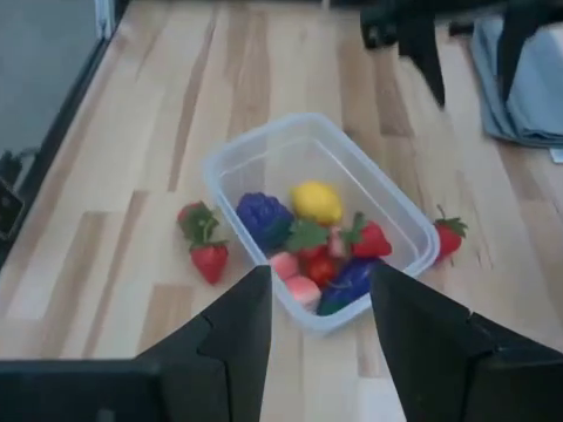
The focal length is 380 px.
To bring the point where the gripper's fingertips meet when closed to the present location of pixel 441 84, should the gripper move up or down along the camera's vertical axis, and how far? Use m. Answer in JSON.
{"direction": "up", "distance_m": 0.132}

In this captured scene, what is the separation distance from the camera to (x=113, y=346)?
31.1 centimetres

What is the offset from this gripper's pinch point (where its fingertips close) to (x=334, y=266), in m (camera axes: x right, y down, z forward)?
(0.034, 0.028, 0.216)

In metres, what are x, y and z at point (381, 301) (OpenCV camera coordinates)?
(0.025, 0.022, 0.094)

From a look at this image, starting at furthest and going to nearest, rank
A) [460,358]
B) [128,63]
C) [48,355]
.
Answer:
[128,63] → [48,355] → [460,358]

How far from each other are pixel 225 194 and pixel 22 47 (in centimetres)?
43.3

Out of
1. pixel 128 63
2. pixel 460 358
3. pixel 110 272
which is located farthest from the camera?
pixel 128 63

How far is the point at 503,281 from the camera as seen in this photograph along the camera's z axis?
0.34 m

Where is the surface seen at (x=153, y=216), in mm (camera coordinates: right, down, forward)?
(-128, 5, 381)

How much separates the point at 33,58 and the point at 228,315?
0.61m

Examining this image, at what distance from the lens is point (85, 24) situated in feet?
1.87

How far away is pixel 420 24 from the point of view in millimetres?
322

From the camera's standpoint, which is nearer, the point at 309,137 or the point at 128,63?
the point at 309,137

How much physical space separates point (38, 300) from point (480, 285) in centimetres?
39.3

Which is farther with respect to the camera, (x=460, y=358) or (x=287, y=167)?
(x=287, y=167)

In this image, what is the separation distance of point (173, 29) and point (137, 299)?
41.4cm

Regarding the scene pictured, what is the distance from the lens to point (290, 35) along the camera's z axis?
55.5cm

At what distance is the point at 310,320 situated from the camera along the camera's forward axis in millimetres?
247

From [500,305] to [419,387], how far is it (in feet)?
1.01

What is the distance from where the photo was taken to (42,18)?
58.1cm

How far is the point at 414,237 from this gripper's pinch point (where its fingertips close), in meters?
0.20

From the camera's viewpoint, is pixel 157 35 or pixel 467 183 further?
pixel 157 35

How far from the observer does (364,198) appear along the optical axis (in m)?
0.33

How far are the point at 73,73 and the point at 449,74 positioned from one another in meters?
0.50

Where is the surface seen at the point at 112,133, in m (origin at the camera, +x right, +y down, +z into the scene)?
(-0.197, -0.091, 0.444)

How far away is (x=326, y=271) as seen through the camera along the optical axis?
1.056ft

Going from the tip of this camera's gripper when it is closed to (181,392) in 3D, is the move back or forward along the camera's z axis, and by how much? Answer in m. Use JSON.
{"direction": "back", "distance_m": 0.069}
